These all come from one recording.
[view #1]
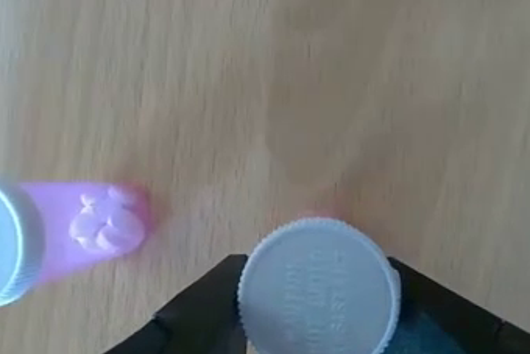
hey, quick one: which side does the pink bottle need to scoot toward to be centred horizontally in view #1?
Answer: Right.
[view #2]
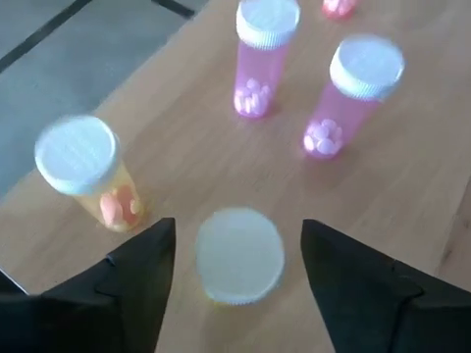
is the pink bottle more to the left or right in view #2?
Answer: Right.
